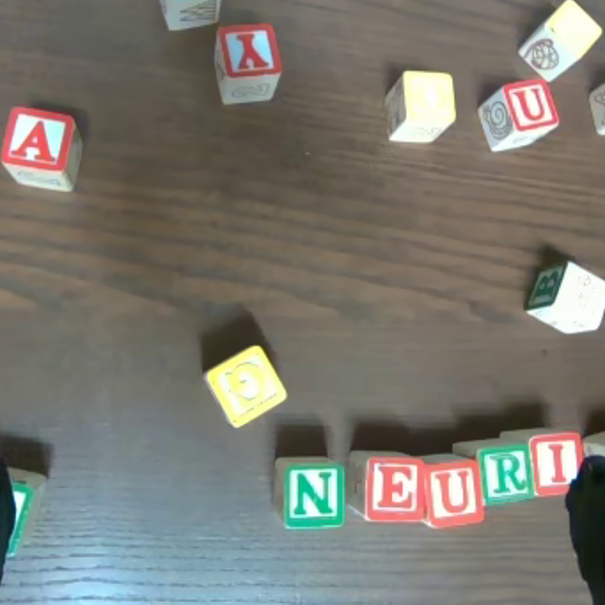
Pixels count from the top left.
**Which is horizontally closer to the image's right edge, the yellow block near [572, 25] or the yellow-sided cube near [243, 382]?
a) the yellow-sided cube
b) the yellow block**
b

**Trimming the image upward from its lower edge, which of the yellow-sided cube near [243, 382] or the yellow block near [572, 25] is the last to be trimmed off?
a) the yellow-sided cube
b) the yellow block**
b

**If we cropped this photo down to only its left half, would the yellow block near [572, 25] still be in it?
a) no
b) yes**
a

